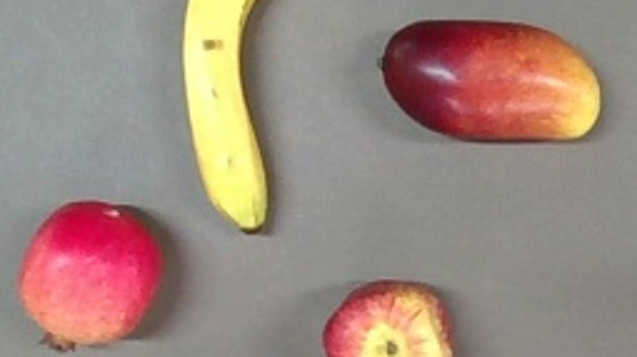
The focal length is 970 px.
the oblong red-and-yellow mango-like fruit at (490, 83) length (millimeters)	117
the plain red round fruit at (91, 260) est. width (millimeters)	71
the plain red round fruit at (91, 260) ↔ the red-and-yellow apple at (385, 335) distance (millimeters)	163
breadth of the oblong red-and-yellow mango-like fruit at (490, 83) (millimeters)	65
